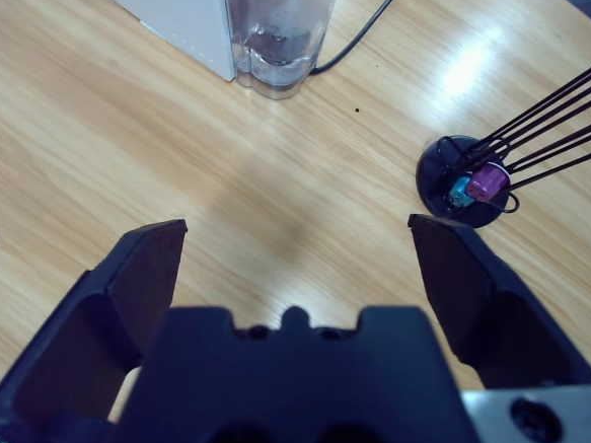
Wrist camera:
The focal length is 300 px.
Where along the depth axis is the point at (x=162, y=219), counting from the camera?

31.0 centimeters

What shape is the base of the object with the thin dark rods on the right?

Its base is round, like a disc.

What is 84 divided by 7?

84 divided by 7 is 12.

Camera-to-point at (x=348, y=318) range?

31.4 centimeters

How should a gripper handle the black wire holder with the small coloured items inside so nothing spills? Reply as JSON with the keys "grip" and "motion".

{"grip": "hold it gently but firmly without bending the thin wires", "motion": "keep it upright and move it slowly"}

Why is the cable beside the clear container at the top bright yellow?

The cable beside the clear container isn't yellow; it is black.

